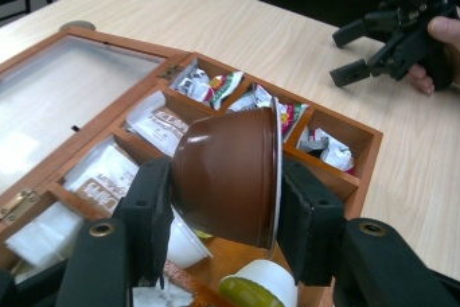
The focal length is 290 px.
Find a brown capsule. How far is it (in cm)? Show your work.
Position in the image: (230, 177)
Edge pixels: (172, 176), (281, 176)
Apparent size = 281 − 172 = 109 px
Physical size ≈ 3.5 cm
Distance from the camera = focal length × physical size / apparent size = 290 × 3.5 / 109 = 9.3 cm
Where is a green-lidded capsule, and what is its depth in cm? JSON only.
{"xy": [257, 287], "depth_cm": 17.2}
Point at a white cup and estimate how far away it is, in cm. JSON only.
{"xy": [184, 244], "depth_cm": 18.6}
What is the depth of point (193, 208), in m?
0.095
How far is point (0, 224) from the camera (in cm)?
18.2
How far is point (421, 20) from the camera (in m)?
0.314
